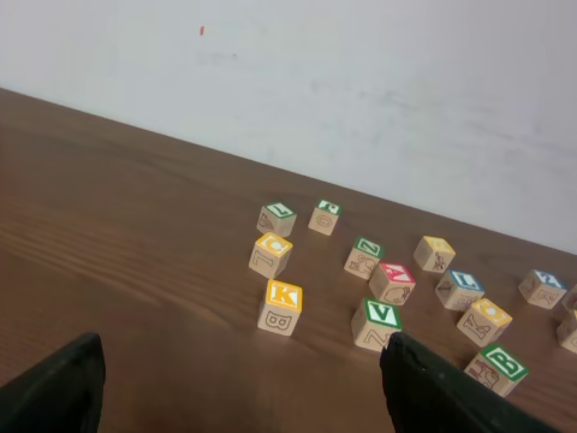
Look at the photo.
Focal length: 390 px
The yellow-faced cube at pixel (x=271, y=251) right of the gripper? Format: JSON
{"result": true}
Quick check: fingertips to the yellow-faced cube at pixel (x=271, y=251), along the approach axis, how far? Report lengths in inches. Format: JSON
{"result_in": 9.9}
